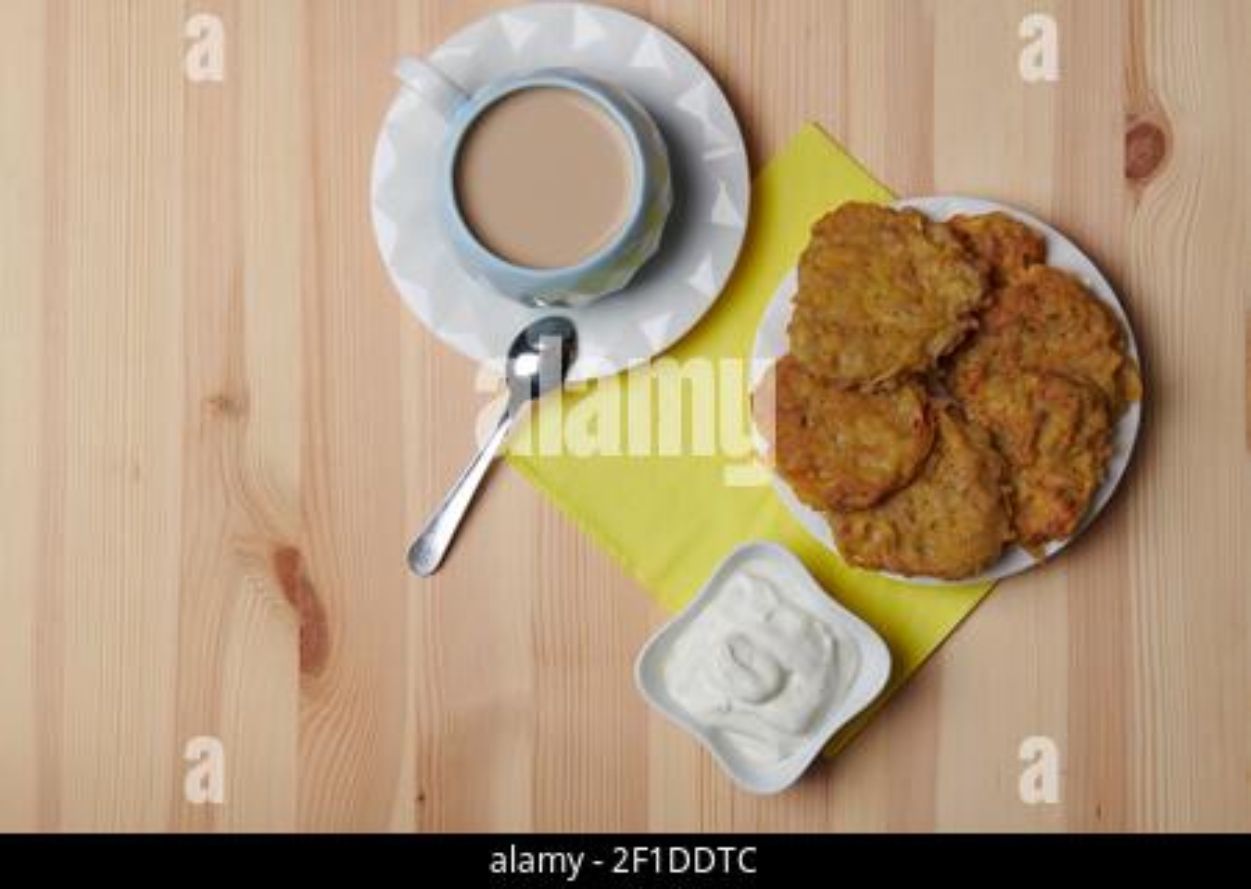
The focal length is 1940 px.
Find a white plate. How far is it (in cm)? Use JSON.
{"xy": [1057, 259], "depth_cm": 87.7}
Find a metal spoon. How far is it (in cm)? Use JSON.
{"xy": [524, 387], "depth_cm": 88.6}
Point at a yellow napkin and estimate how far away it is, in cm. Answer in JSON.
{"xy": [699, 482], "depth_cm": 90.4}
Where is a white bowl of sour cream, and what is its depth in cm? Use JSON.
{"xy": [763, 668], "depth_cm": 85.2}
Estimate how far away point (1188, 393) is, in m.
0.898
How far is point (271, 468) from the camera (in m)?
0.922
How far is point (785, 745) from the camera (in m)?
0.865
